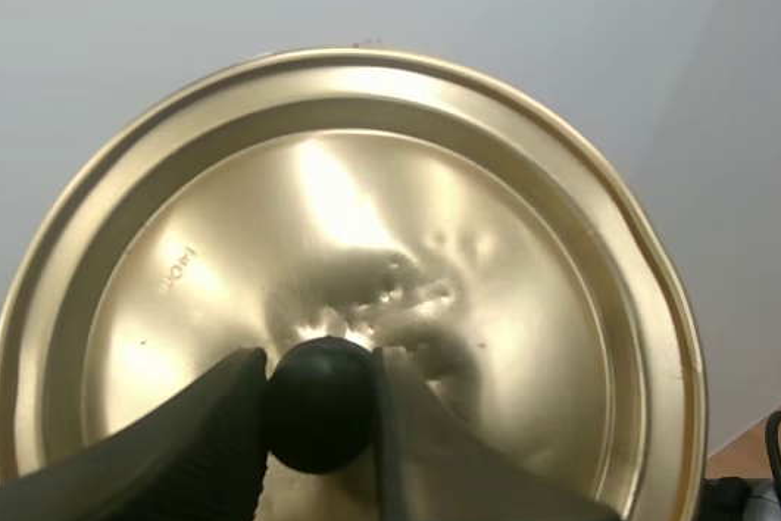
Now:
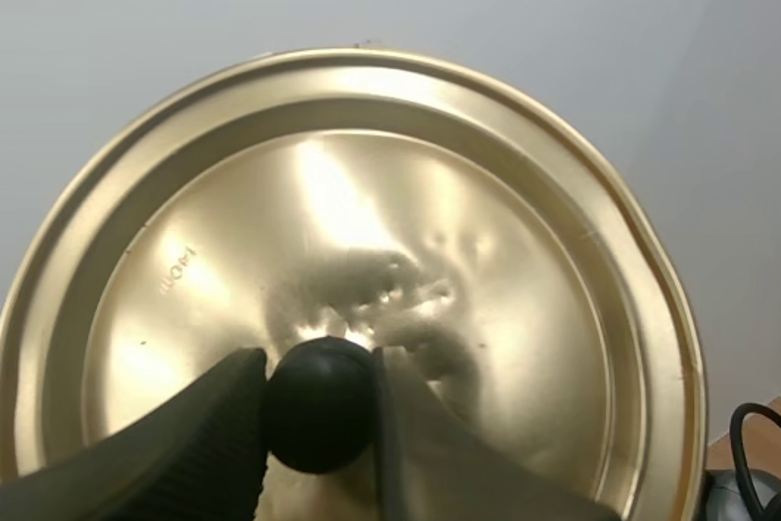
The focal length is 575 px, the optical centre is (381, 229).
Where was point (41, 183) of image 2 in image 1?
[44, 187]
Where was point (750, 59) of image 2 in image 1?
[754, 64]
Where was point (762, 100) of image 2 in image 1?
[766, 106]
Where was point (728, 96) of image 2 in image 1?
[732, 101]
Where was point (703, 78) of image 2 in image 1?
[707, 83]
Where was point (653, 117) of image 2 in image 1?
[657, 122]
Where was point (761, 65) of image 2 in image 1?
[765, 70]
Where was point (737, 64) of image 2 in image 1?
[741, 69]
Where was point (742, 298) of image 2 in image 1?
[746, 304]
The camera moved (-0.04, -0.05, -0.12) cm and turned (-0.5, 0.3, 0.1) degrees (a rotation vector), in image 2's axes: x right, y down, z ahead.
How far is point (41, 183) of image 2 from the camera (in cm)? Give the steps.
Same point in image 1: (44, 187)
Lens distortion: small
Corrected for the turn = (44, 187) rotated by (0.5, -0.3, -0.1) degrees = (40, 182)
Disparity in x = 40 - 41 = -1 px, too small to triangulate
Depth by eye ≈ 43.2 cm
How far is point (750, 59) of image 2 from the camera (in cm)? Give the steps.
Same point in image 1: (754, 64)
Lens distortion: small
Corrected for the turn = (754, 64) rotated by (0.5, -0.3, -0.1) degrees = (750, 58)
Disparity in y = 58 - 59 = -1 px, too small to triangulate
Depth by eye ≈ 55.7 cm
